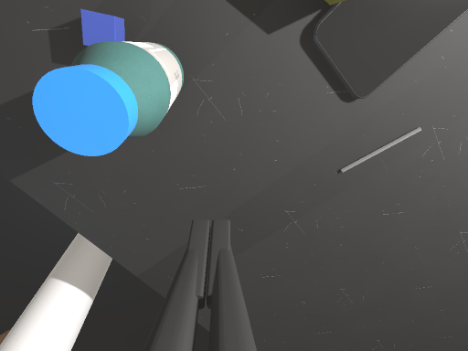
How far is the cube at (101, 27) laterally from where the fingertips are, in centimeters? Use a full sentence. Seen from the wrist camera, the cube at (101, 27) is offset from the fingertips by 7.3cm left.
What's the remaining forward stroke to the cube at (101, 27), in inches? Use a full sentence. Only counting the approach direction, the cube at (101, 27) is forward of the fingertip plane by 3.6in.
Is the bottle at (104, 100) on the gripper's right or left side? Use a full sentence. To line up with the bottle at (104, 100), the gripper must shift left.
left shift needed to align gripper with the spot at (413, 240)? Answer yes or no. no
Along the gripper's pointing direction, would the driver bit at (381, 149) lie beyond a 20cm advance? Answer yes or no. no
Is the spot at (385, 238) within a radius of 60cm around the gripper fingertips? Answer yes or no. yes
